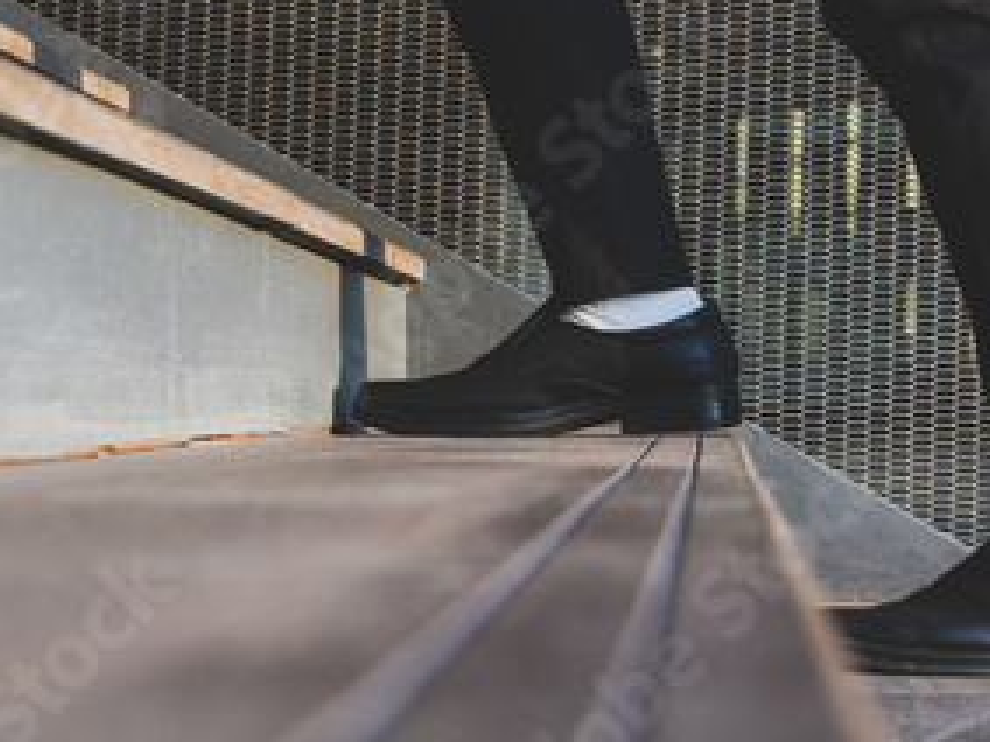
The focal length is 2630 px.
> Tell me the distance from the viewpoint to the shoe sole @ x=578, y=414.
Somewhere near 1993 mm.
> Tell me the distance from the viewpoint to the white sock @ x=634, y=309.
Somewhere near 2000 mm.
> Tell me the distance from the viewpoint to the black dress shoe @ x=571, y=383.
Somewhere near 1985 mm.
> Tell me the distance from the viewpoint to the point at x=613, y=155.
Somewhere near 1986 mm.
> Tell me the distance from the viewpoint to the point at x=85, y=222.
Somewhere near 1724 mm.
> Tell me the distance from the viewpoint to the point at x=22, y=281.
Somewhere near 1629 mm.
